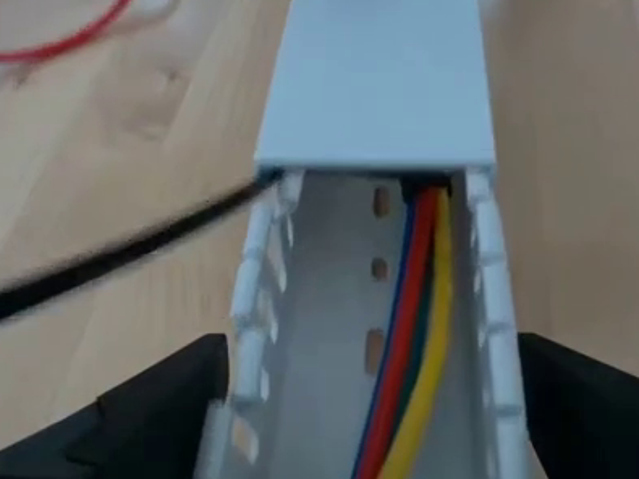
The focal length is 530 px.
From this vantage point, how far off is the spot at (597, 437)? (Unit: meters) Around 0.077 m.
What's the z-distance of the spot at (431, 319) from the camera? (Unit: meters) It's about 0.116 m away.
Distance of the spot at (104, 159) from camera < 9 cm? no
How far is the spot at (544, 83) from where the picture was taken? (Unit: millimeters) The depth is 193 mm.
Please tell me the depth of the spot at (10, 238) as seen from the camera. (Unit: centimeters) The camera is 17.9 cm from the spot at (10, 238).
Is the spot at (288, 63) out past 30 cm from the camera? no
